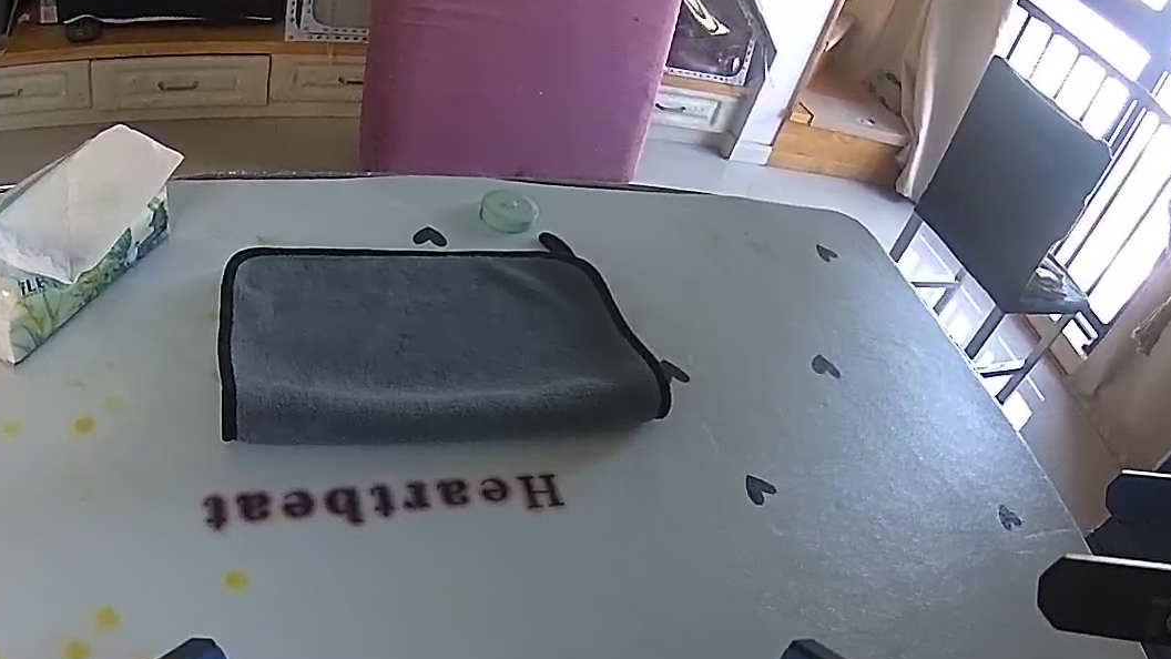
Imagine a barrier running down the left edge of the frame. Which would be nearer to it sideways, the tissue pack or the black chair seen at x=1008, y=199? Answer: the tissue pack
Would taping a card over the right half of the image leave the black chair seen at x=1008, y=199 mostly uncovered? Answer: no
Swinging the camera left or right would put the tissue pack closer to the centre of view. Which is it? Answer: left
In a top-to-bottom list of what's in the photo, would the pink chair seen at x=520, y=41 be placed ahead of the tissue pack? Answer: yes
